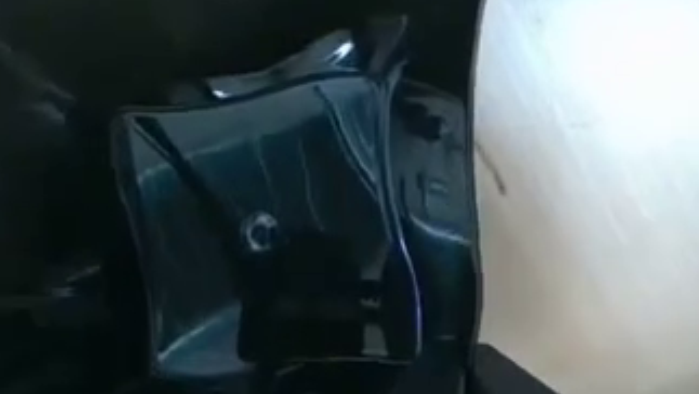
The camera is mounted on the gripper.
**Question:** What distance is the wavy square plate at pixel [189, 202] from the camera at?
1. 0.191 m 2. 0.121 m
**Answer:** 2

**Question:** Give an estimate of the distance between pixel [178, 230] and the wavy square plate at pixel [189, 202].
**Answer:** 0.005 m

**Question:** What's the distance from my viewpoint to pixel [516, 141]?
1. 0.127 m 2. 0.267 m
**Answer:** 1

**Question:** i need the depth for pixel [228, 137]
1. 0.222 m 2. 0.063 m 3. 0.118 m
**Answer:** 3

